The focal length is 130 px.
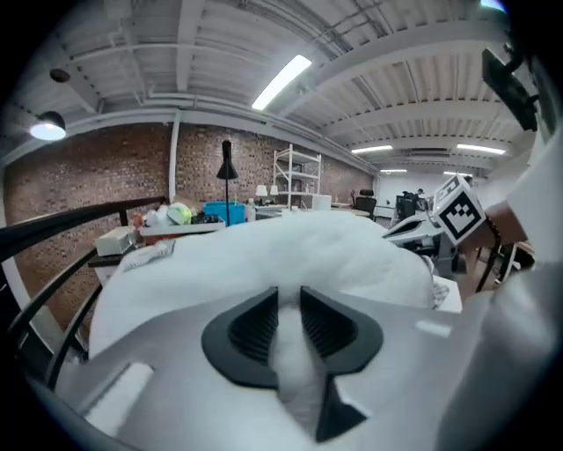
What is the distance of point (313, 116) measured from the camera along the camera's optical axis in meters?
2.740

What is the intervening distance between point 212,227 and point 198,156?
7.941 ft

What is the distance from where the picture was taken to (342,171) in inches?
183.20

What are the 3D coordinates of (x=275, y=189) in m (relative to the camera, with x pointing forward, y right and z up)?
(2.564, -0.188, 0.639)

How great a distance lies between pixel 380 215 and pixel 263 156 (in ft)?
17.509

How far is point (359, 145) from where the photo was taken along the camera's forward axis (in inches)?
154.80

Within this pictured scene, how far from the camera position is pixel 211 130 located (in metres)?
2.139

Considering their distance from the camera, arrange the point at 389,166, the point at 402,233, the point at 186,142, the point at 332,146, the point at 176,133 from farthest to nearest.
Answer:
the point at 389,166 > the point at 332,146 > the point at 186,142 > the point at 176,133 > the point at 402,233

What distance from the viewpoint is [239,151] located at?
255.2 cm

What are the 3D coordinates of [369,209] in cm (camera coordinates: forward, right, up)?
(284.6, 200.1, 31.2)

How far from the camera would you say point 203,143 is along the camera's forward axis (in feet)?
6.943

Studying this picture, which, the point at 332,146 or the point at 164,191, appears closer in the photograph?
the point at 164,191

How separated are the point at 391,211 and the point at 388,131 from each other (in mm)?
3395

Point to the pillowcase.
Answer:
(289, 365)

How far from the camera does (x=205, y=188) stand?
2323mm

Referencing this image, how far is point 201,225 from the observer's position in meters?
0.528

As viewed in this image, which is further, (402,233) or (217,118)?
(217,118)

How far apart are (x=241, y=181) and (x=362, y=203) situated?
287.6 centimetres
